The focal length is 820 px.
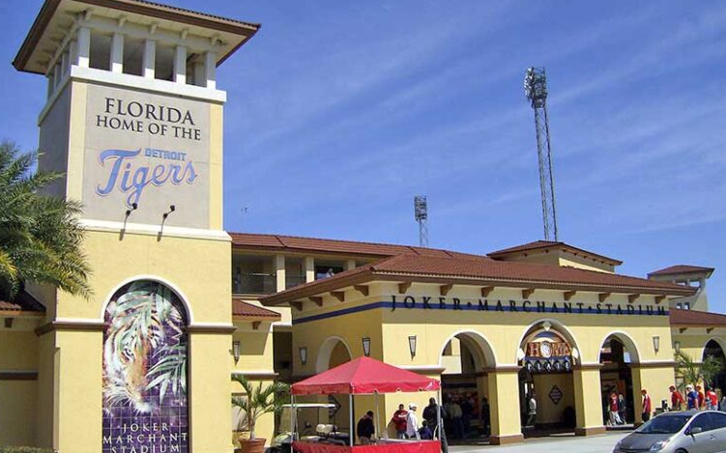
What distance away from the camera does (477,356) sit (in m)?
27.7

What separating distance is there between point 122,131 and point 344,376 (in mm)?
8819

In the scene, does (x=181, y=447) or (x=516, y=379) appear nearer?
(x=181, y=447)

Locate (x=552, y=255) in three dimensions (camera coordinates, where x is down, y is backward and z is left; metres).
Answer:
(1.41, -39.83, -9.20)

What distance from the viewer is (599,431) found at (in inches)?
1142

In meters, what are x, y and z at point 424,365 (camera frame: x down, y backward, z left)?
(4.21, -24.85, -1.87)

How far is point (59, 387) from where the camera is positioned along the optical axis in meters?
19.7

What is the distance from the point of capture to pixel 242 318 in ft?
82.2

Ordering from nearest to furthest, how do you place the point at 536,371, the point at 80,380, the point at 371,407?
1. the point at 80,380
2. the point at 371,407
3. the point at 536,371

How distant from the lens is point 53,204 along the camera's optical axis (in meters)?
19.0

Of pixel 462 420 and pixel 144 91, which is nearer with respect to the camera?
pixel 144 91

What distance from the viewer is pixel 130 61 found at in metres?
23.8

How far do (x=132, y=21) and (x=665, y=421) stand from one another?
1718 centimetres

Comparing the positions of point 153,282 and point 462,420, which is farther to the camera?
point 462,420

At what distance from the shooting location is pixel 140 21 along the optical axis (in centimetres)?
2223

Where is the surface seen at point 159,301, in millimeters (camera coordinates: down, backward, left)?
(1978, -21547, 5323)

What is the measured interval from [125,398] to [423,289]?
9.43 metres

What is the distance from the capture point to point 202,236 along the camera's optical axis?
22243 mm

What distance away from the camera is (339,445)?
18.3 meters

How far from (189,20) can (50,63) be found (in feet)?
15.6

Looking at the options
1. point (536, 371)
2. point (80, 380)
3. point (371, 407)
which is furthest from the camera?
point (536, 371)

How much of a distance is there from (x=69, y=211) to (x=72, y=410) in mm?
4798

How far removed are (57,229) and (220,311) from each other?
5099 mm
